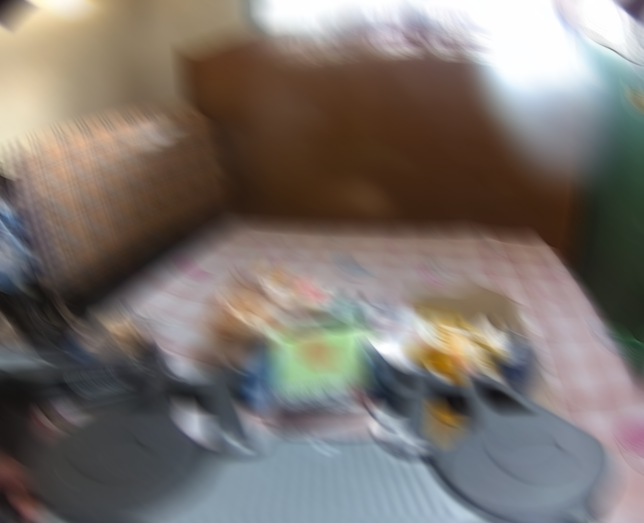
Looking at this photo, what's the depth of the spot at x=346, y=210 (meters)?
Measured from the camera, the spot at x=346, y=210 is 1.095 meters away.
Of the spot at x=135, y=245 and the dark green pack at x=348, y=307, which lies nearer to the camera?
In this photo, of the spot at x=135, y=245 and the dark green pack at x=348, y=307, the one closer to the camera is the dark green pack at x=348, y=307.
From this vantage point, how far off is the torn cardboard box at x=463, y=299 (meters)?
The estimated depth of the torn cardboard box at x=463, y=299 from the camera is 0.370 meters.
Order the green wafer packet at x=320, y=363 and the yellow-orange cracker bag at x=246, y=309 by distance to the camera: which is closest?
Depth-wise, of the green wafer packet at x=320, y=363 and the yellow-orange cracker bag at x=246, y=309, the nearer is the green wafer packet.
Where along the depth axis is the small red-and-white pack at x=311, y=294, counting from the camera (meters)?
Measured from the camera, the small red-and-white pack at x=311, y=294 is 0.390 meters away.
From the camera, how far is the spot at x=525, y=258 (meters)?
Seen from the camera, the spot at x=525, y=258 lies at a depth of 0.491 meters.
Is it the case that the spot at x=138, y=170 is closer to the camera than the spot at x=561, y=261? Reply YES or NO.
NO
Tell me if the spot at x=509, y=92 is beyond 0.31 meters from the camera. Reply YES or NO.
YES
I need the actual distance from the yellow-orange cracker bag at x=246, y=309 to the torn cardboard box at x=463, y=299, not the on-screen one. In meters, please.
The yellow-orange cracker bag at x=246, y=309 and the torn cardboard box at x=463, y=299 sit about 0.283 meters from each other.
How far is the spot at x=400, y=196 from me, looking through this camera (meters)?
The spot at x=400, y=196 is at a depth of 1.012 meters.
